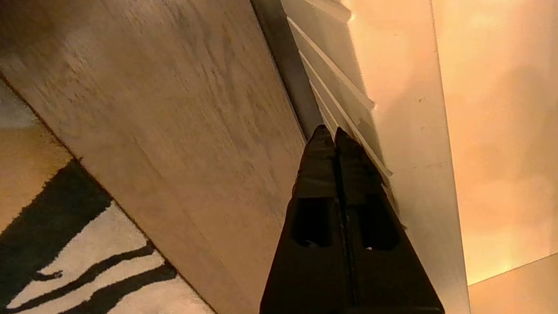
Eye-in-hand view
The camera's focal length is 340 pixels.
- How do the striped rug @ (39, 264) and pixel (81, 132) compare, which is closer to the camera?
- Pixel (81, 132).
- Nearer to camera: pixel (267, 122), or pixel (210, 298)?
- Pixel (267, 122).
- What's the depth to pixel (241, 272)?
- 27.4 in.
- Please compute the straight-line distance between pixel (241, 272) and the striped rug @ (39, 264).
- 13.7 in.
- How far back from the lens is pixel (132, 279)?
- 25.6 in.
